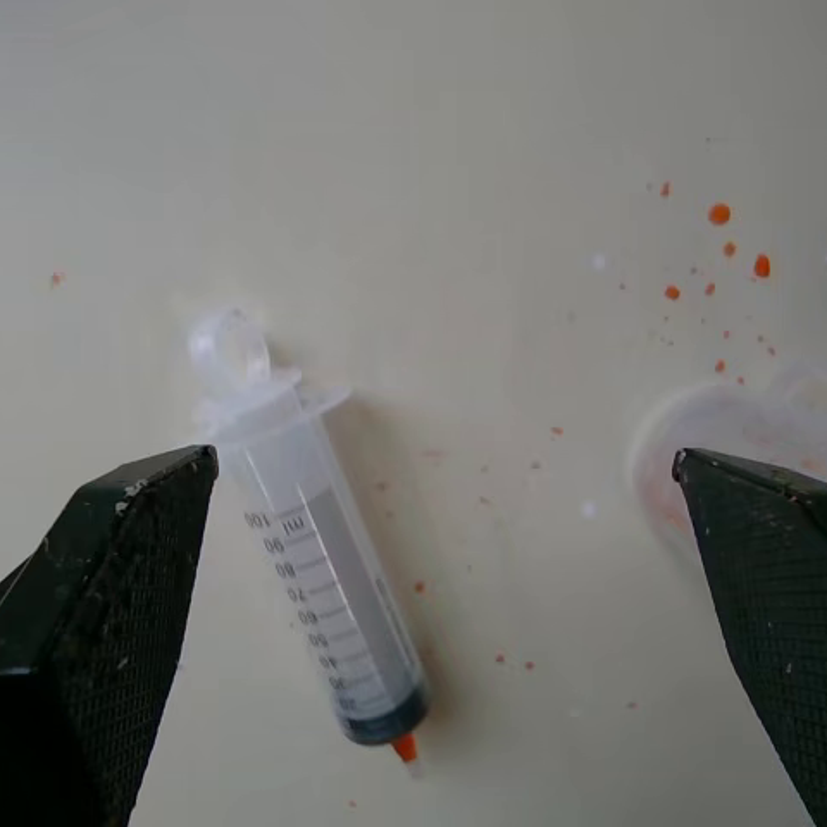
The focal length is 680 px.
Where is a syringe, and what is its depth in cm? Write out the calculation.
Position in the image: (324, 595)
Edge pixels: (224, 312), (419, 723)
Size in pixels = √((419 - 224)² + (723 - 312)²) = 455 px
Real size ≈ 15.7 cm
Depth = focal length · real size / size in pixels = 680 · 15.7 / 455 = 23.5 cm
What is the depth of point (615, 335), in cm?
23.9
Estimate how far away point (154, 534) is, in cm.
7.7
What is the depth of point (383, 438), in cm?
23.1
